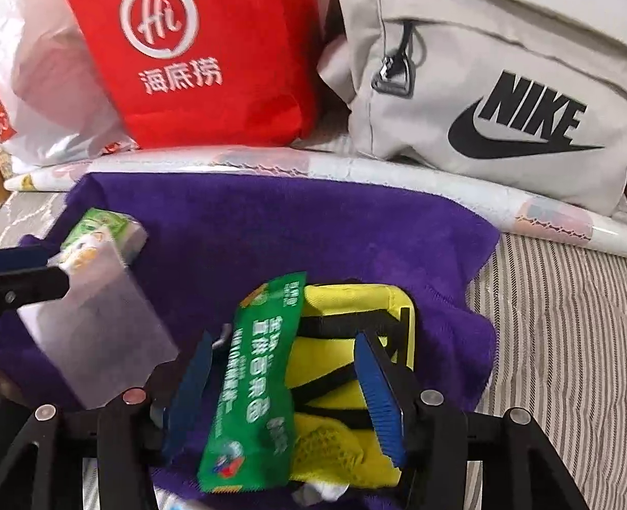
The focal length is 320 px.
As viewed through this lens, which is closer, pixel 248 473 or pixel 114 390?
pixel 248 473

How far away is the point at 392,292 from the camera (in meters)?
0.16

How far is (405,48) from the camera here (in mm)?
193

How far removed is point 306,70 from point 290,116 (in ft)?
0.15

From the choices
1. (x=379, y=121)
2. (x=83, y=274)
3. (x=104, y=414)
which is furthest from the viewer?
(x=379, y=121)

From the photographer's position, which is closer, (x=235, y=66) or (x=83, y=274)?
(x=83, y=274)

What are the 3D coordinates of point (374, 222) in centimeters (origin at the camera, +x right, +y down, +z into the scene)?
(4.1, -2.2, 20.9)

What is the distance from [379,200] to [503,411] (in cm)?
16.2

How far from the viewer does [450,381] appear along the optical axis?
0.14 metres

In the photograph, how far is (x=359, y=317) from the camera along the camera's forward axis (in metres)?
0.16

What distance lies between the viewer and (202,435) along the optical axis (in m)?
0.15

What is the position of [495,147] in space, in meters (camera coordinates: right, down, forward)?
(0.139, -0.079, 0.200)

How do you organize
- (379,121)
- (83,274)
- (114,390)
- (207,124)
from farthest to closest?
(207,124) > (379,121) > (83,274) > (114,390)

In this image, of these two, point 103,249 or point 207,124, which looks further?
point 207,124

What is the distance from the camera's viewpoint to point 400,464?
64mm

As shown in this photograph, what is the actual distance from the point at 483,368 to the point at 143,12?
0.36 meters

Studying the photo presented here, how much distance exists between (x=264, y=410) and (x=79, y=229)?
0.761 ft

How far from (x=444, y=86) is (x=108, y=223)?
285mm

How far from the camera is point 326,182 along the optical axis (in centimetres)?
21.7

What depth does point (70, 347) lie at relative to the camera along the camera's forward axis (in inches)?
6.13

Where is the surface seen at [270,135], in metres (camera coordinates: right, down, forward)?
(-0.040, -0.115, 0.287)

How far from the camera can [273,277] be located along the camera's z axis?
21.4 centimetres

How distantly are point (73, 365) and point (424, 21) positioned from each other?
0.34 m
